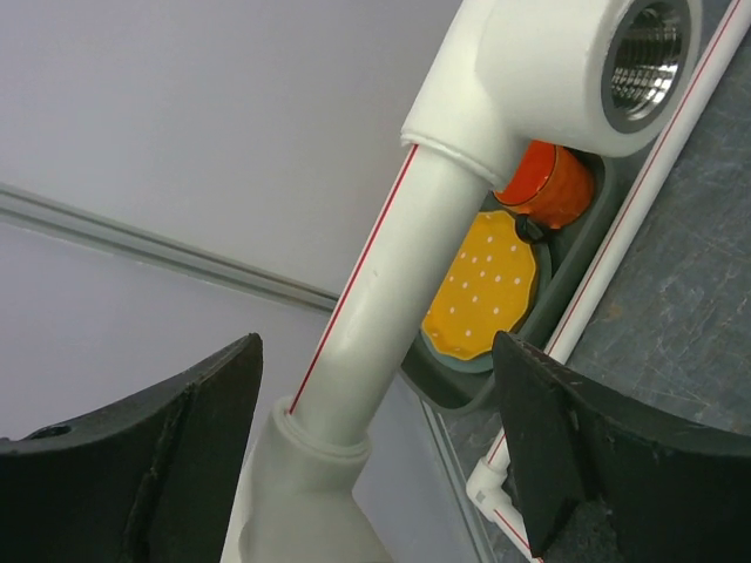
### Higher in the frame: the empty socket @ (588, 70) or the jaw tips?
the empty socket @ (588, 70)

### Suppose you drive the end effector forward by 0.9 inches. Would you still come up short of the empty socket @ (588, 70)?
no

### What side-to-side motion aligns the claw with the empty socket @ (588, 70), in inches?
1.7 inches to the right

